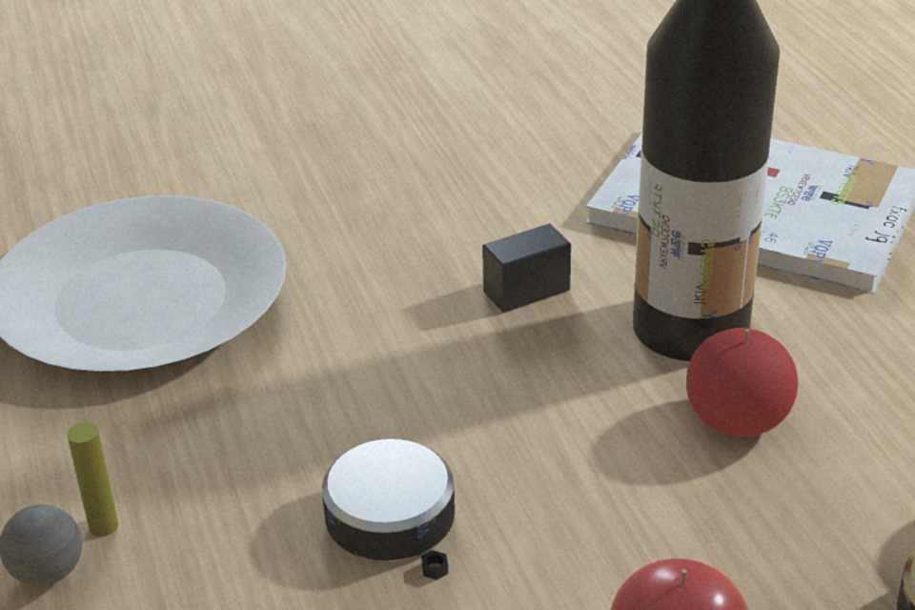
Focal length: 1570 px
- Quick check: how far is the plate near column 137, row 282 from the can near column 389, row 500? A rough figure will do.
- 355 mm
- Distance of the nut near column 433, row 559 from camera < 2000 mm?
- Yes
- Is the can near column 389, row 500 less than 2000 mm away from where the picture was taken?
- Yes
